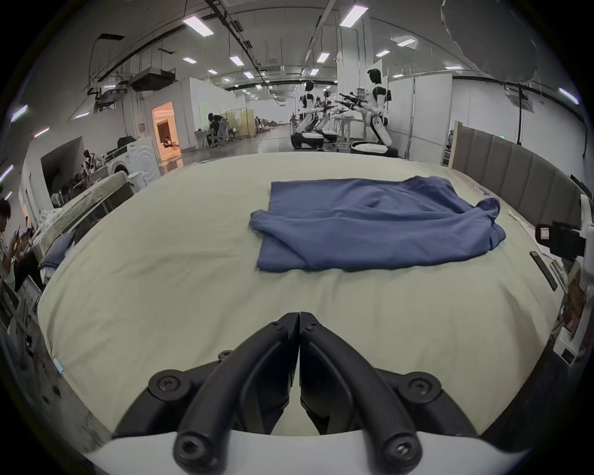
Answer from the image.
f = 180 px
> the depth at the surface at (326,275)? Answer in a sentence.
The depth of the surface at (326,275) is 0.21 metres.
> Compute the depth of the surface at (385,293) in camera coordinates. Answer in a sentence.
The estimated depth of the surface at (385,293) from the camera is 0.19 metres.
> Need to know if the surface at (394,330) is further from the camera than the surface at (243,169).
No.
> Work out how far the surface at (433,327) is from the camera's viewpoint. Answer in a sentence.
The surface at (433,327) is at a depth of 0.14 metres.
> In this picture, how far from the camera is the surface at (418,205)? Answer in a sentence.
The picture puts the surface at (418,205) at a depth of 0.36 metres.
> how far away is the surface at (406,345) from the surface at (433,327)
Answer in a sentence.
The segment joining the surface at (433,327) and the surface at (406,345) has a length of 0.04 metres.
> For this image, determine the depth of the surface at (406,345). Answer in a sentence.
Seen from the camera, the surface at (406,345) lies at a depth of 0.13 metres.
